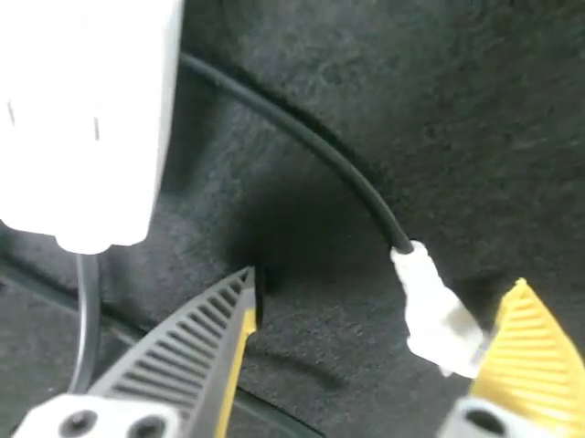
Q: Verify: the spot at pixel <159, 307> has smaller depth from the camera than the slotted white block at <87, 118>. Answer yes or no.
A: No.
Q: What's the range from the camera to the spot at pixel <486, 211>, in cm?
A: Roughly 11 cm.
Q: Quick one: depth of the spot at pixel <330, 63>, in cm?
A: Roughly 8 cm.
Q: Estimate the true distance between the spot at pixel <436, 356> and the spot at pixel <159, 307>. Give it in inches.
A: Roughly 3 in.
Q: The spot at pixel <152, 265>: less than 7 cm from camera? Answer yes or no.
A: No.
